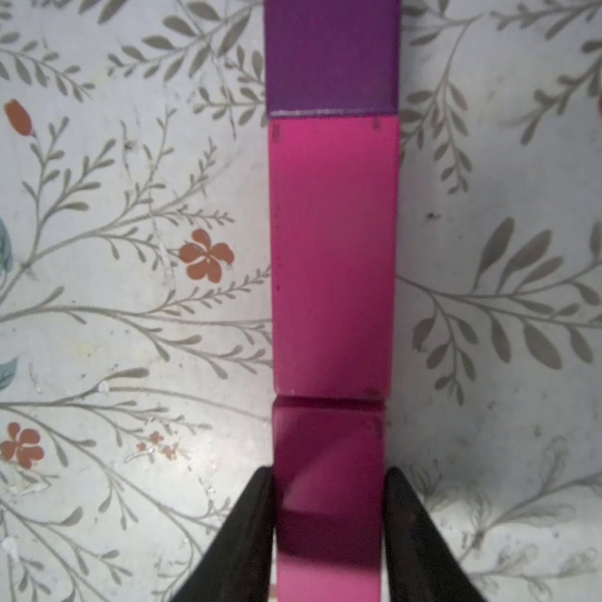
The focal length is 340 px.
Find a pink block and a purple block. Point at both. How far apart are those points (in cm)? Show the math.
Pink block: pixel (334, 255), depth ≈ 7.7 cm
Purple block: pixel (332, 56), depth ≈ 7.0 cm
Gap across the image ≈ 3.8 cm
Depth gap = 7.7 - 7.0 = 0.7 cm
Total distance = √(gap across the image² + depth gap²) = √(3.8² + 0.7²) = 3.9 cm
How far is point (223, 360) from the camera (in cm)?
10.0
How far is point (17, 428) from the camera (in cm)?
11.3
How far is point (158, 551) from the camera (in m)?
0.114
